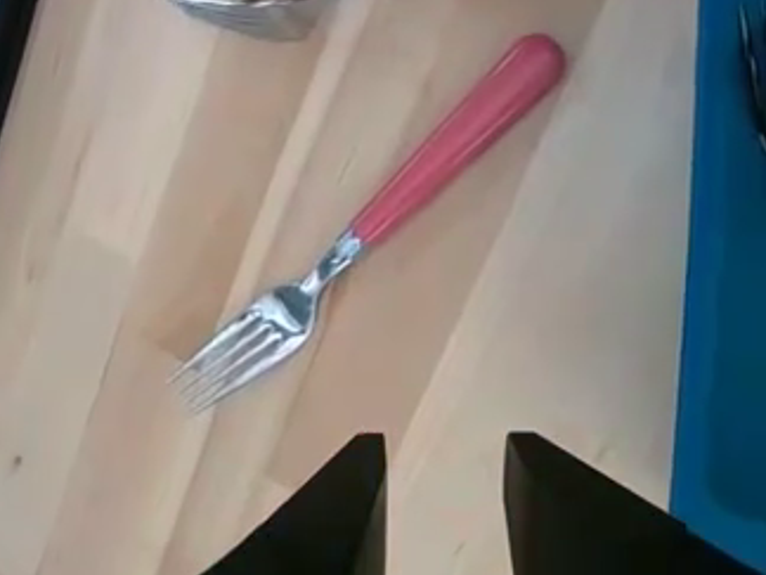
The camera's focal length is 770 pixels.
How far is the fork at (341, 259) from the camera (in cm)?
31.2
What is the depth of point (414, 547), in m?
0.305
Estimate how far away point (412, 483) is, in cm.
30.2
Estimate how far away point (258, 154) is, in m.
0.314
